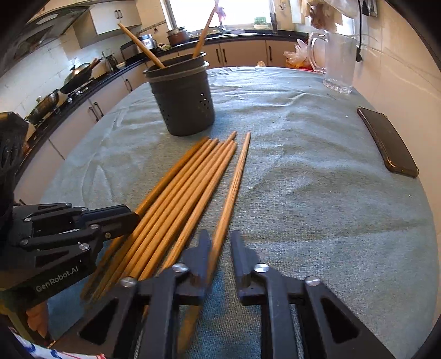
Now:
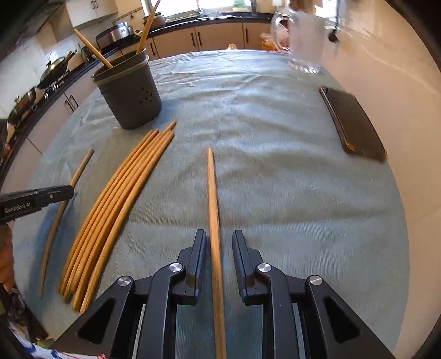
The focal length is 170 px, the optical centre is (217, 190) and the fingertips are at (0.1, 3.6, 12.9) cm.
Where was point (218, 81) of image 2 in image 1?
[268, 97]
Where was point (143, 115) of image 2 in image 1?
[197, 123]
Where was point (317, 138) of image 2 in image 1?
[367, 157]
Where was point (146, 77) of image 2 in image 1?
[203, 83]
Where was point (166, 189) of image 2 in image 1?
[239, 201]
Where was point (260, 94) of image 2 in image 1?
[311, 112]
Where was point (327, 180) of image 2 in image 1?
[381, 196]
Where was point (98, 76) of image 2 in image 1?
[151, 73]
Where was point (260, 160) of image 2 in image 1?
[328, 176]
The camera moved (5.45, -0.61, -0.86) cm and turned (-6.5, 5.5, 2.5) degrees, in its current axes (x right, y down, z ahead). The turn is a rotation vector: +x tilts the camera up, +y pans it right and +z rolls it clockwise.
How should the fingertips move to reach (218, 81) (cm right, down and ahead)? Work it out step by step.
Match in image 1: (268, 97)
Lens distortion: too large to triangulate
Depth by eye ≈ 25.2 cm
Right of the camera ≈ 0.3 cm
Down from the camera ≈ -19.0 cm
Offset = (right, down, depth) - fingertips = (0.3, -19.0, 25.2) - (0.1, 3.6, 12.9) = (0.2, -22.6, 12.3) cm
Would the fingertips close on that exact spot? no
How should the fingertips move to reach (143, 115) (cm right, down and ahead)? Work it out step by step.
Match in image 1: (197, 123)
Lens distortion: too large to triangulate
Depth by eye ≈ 20.4 cm
Right of the camera ≈ -10.3 cm
Down from the camera ≈ -10.4 cm
Offset = (right, down, depth) - fingertips = (-10.3, -10.4, 20.4) - (0.1, 3.6, 12.9) = (-10.4, -14.0, 7.5) cm
Would the fingertips close on that exact spot? no
